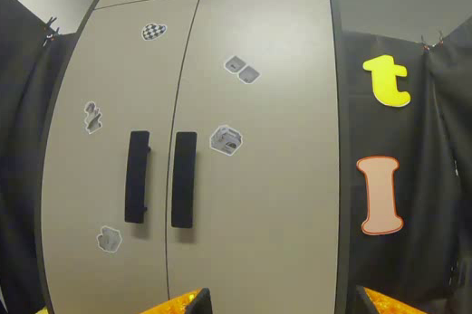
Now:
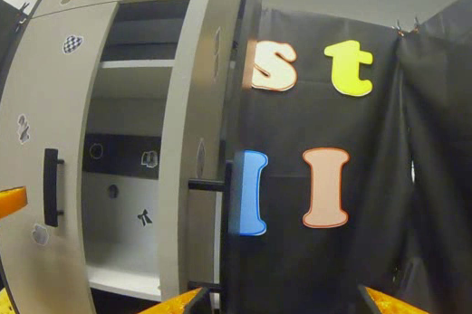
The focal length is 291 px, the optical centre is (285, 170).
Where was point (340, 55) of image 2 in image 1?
[377, 69]
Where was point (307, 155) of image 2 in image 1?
[361, 164]
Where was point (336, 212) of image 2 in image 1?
[392, 218]
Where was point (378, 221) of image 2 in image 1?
[430, 224]
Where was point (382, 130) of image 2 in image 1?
[423, 138]
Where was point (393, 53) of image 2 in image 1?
[423, 66]
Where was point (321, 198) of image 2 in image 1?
[377, 205]
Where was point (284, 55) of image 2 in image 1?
hidden
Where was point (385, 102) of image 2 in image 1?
[422, 112]
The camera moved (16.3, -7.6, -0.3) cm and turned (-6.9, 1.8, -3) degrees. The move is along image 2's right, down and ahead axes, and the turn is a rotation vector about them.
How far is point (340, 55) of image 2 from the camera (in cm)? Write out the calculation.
Match in image 1: (377, 69)
Lens distortion: too large to triangulate
Depth ≈ 108.3 cm
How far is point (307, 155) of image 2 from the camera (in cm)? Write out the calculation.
Match in image 1: (361, 164)
Lens distortion: small
With the camera's turn undone = (361, 164) rotated by (6.9, -1.8, 3) degrees = (353, 133)
Parallax in x = 353 − 307 = 46 px
Pixels from centre = 353 − 285 = 68 px
Depth = (focal length × move right − pixels from centre × move ahead) / parallax = (291 × 16.3 − 68 × (-0.3)) / 46 = (4743.3 − (-20.4)) / 46 = 4763.7 / 46 = 103.6 cm
